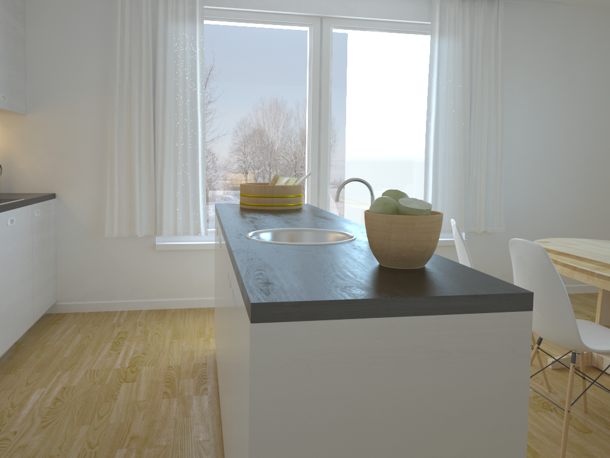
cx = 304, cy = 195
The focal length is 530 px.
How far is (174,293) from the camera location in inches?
171

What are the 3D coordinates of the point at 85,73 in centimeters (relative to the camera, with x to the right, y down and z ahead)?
(-171, -95, 411)

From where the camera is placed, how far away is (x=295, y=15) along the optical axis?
14.6 ft

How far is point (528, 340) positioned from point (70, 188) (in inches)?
150

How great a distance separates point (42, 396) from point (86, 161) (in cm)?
198

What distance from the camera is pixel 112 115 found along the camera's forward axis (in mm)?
4099

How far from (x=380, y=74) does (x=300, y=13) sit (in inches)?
34.5

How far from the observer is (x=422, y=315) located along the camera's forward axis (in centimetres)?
107

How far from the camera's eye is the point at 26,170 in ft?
13.3

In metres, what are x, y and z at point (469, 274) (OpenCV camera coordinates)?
(0.40, 0.19, 1.29)

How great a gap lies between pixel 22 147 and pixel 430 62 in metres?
3.43

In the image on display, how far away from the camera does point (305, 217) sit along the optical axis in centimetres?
256

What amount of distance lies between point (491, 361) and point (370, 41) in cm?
391

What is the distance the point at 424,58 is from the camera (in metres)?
4.74

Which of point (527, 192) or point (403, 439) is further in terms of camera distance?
point (527, 192)

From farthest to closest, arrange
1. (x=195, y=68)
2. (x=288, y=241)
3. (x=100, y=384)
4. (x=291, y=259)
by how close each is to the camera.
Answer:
(x=195, y=68)
(x=100, y=384)
(x=288, y=241)
(x=291, y=259)

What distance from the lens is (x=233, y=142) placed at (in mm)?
4457

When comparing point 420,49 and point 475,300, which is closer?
point 475,300

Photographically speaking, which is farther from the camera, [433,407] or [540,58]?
[540,58]

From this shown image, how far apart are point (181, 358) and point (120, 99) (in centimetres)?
207

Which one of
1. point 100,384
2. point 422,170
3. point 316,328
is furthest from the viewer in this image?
point 422,170

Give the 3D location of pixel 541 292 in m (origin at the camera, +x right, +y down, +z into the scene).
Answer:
(1.00, 0.41, 2.23)

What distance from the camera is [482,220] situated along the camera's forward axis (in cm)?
471
